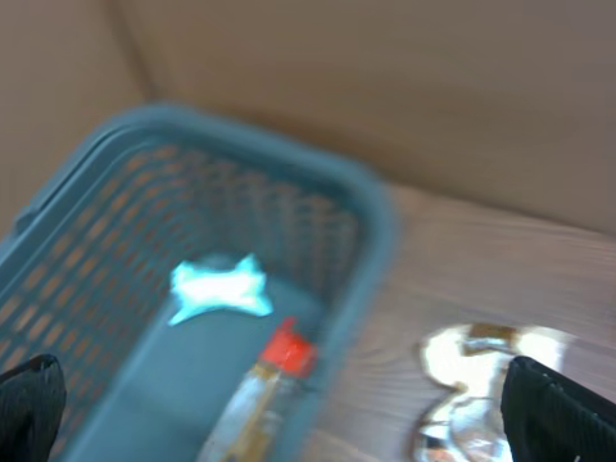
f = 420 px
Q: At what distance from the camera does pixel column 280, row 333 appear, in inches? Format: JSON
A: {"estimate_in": 19.8}
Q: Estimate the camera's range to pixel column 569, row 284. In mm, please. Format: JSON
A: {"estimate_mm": 569}
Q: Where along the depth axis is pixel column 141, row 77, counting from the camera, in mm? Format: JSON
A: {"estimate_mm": 699}
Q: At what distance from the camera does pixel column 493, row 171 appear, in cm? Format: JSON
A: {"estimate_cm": 59.3}
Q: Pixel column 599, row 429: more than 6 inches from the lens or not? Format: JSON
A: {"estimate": false}
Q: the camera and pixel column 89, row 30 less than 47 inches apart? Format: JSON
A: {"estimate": true}
